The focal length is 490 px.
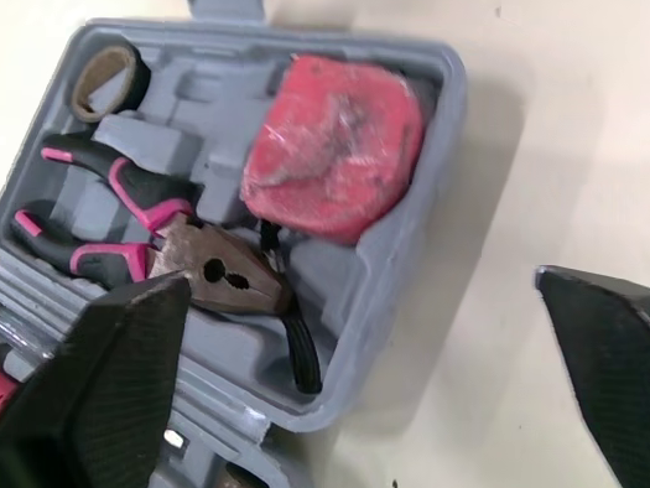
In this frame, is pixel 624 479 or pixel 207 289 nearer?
pixel 624 479

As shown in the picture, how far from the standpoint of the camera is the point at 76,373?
2.44 inches

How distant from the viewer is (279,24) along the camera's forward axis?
0.189 m

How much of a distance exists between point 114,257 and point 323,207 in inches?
3.71

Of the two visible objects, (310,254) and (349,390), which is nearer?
(349,390)

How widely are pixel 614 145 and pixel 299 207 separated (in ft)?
0.292

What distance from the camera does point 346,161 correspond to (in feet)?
0.483

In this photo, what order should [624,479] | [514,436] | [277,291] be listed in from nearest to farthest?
[624,479]
[514,436]
[277,291]

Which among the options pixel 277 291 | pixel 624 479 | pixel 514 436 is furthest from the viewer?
pixel 277 291

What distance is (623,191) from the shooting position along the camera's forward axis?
12.5 cm

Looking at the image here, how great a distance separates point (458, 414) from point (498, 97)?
91mm

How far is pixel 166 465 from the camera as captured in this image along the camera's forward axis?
0.153 metres

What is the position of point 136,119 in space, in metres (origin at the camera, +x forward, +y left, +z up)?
(0.211, 0.082, 0.054)

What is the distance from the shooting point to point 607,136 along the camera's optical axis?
0.424 ft

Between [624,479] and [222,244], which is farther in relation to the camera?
[222,244]

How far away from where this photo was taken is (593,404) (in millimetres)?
80

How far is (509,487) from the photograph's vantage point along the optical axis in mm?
122

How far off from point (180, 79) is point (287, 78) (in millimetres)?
64

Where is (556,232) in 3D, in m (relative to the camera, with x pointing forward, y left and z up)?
(0.130, -0.062, 0.003)

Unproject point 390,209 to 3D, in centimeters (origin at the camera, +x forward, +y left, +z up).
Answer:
(14.3, -1.9, 1.0)

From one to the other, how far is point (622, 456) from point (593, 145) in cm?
8.6

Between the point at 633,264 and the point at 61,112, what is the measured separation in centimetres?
25.0

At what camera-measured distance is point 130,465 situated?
0.228 feet
